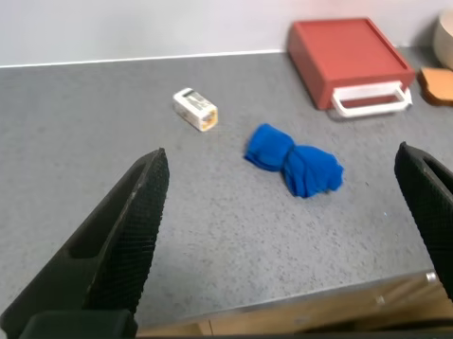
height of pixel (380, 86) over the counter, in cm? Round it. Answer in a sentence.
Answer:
Its height is 6 cm.
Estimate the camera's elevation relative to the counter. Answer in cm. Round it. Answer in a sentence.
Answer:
The camera is at 43 cm.
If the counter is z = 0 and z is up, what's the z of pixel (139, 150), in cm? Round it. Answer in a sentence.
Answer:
Its height is 0 cm.
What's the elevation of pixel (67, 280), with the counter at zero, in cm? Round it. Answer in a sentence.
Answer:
It's 36 cm up.
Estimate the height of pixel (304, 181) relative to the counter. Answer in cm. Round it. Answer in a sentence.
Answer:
Its height is 3 cm.
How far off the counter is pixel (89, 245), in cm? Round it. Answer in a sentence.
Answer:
Its height is 36 cm.
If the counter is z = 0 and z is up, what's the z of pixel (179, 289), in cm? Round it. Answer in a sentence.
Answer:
It's 0 cm up.
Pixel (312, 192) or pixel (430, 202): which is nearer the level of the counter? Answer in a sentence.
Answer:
Pixel (312, 192) is lower.
